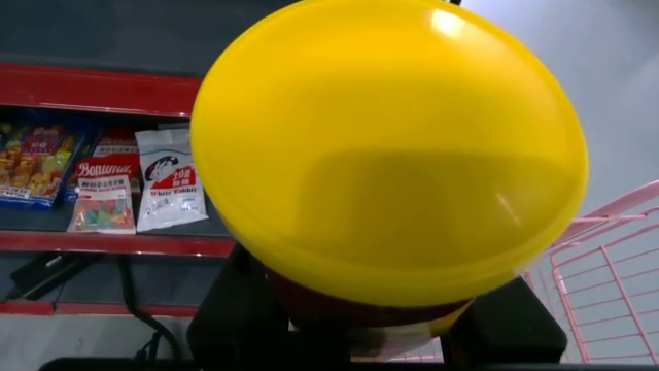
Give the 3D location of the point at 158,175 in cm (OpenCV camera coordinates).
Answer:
(-34.1, -2.5, 69.7)

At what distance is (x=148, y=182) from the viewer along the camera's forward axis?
0.691 m

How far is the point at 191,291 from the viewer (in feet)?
3.305

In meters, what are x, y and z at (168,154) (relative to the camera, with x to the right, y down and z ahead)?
(-0.329, -0.071, 0.716)

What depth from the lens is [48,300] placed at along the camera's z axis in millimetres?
971

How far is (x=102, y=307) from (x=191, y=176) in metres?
0.586

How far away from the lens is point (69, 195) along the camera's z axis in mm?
697

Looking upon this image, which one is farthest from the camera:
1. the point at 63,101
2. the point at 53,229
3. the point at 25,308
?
the point at 25,308

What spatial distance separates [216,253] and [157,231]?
0.123m

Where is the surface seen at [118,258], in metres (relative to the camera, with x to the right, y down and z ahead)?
(-0.621, 0.211, 1.031)

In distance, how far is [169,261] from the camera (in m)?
1.043

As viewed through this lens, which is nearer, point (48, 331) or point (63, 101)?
point (63, 101)

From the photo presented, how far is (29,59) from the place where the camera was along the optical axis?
12.98 inches

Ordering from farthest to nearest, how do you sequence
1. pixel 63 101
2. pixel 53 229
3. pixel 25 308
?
pixel 25 308
pixel 53 229
pixel 63 101

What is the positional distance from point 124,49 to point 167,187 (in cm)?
38.8

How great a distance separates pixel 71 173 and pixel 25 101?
436mm

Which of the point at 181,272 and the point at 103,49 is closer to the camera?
the point at 103,49

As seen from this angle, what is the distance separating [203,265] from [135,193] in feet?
1.332

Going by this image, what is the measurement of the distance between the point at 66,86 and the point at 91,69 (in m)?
0.031

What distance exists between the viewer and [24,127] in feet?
2.445

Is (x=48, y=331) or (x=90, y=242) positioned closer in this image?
(x=90, y=242)

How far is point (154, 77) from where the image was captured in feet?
1.093

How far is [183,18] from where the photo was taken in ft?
1.283
